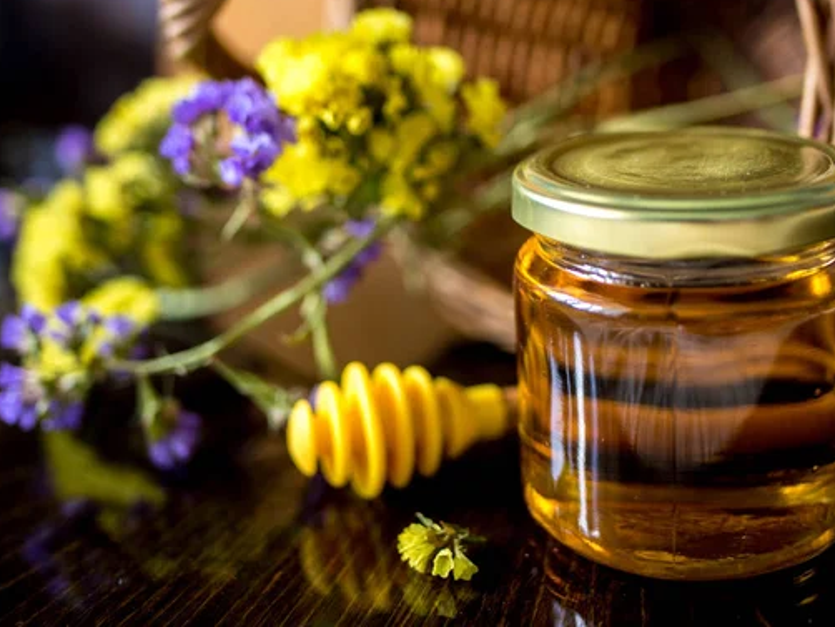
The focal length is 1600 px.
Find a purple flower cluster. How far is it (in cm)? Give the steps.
Pixel: (242, 117)
Opposite edges: (168, 130), (293, 127)
Size in pixels = √((293 − 168)² + (130 − 127)²) = 125 px
True size ≈ 2.8 cm
Depth = focal length × true size ÷ size in pixels = 1600 × 2.8 ÷ 125 = 35.8 cm
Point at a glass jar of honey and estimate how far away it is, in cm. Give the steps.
Pixel: (692, 348)
Opposite edges: (692, 132), (696, 577)
Size in pixels = √((696 − 692)² + (577 − 132)²) = 445 px
True size ≈ 8.7 cm
Depth = focal length × true size ÷ size in pixels = 1600 × 8.7 ÷ 445 = 31.3 cm
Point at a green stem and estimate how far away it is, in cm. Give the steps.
Pixel: (258, 313)
Opposite edges: (118, 370), (395, 223)
Size in pixels = √((395 − 118)² + (370 − 223)²) = 314 px
True size ≈ 7.4 cm
Depth = focal length × true size ÷ size in pixels = 1600 × 7.4 ÷ 314 = 37.7 cm
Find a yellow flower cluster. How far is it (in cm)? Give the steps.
Pixel: (373, 117)
Opposite edges: (281, 108), (504, 107)
Size in pixels = √((504 − 281)² + (108 − 107)²) = 223 px
True size ≈ 5.2 cm
Depth = focal length × true size ÷ size in pixels = 1600 × 5.2 ÷ 223 = 37.3 cm
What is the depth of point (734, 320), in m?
0.304
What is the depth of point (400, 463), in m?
0.359
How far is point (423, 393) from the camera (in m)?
0.362
